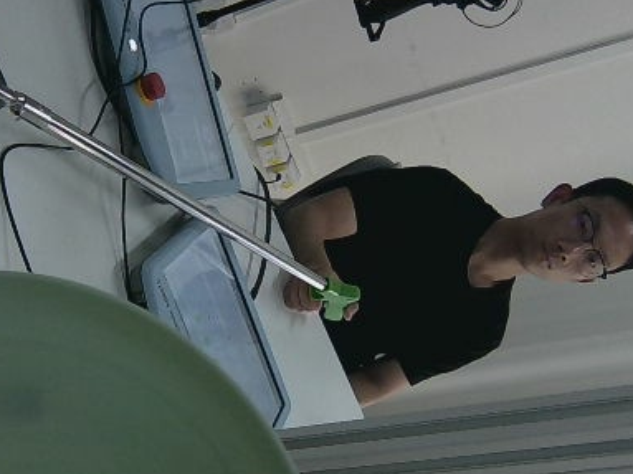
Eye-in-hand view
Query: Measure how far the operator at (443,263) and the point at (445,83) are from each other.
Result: 36.6 inches.
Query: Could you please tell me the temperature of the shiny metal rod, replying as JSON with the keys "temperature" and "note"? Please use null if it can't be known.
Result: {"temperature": null, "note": "The rod's temperature can't be told from a photo."}
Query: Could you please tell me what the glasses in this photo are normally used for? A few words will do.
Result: Helping someone see clearly
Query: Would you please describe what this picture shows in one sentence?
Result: In a view turned on its side, a person in a black T-shirt is at a white table with blue-grey devices and cables, while a large round green object fills a corner close to the camera.
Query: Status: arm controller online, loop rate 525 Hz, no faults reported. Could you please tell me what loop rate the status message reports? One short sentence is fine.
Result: The reported loop rate is 525 Hz.
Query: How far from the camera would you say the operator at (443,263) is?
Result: 62.2 inches.
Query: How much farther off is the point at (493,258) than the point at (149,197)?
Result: 28.7 inches.
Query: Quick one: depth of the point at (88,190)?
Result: 29.0 inches.
